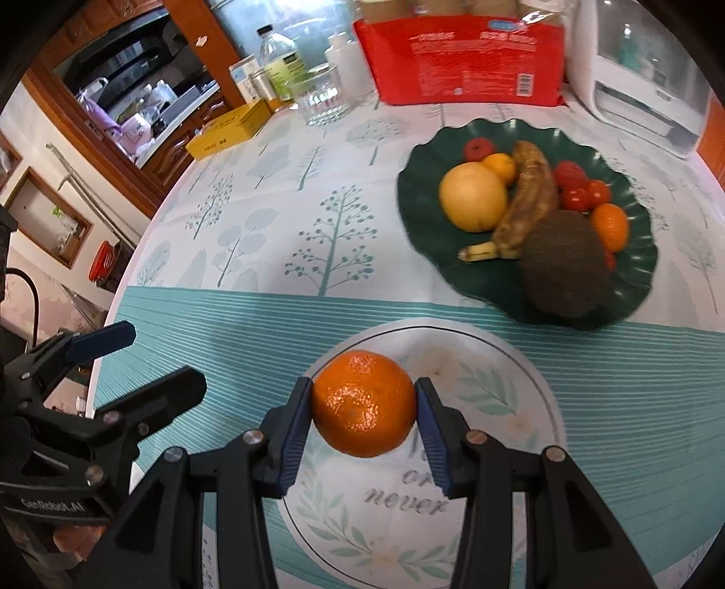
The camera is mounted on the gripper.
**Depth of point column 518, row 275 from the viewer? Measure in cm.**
Point column 518, row 275 appears at a camera distance of 17.4cm.

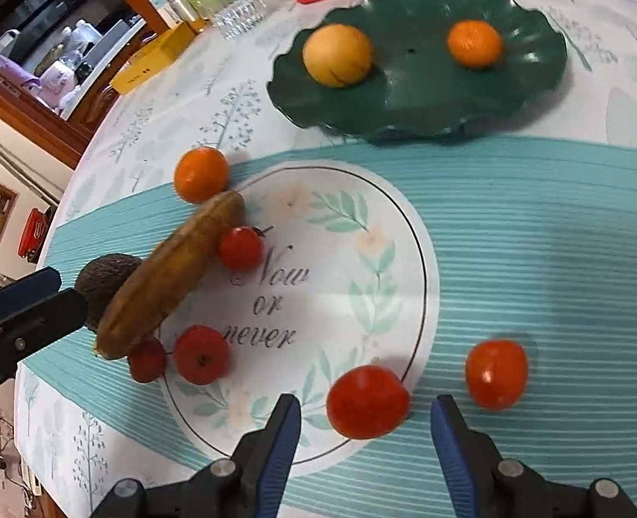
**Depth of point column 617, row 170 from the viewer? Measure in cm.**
Point column 617, row 170 appears at a camera distance of 14.2cm.

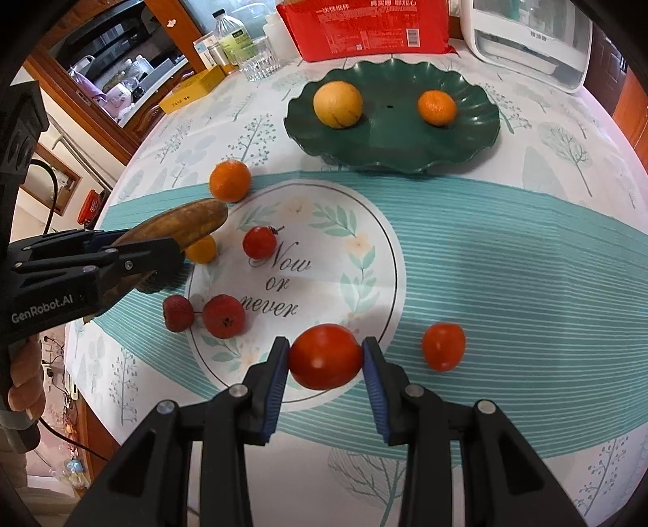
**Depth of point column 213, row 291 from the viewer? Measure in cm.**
Point column 213, row 291 appears at a camera distance of 21.2cm.

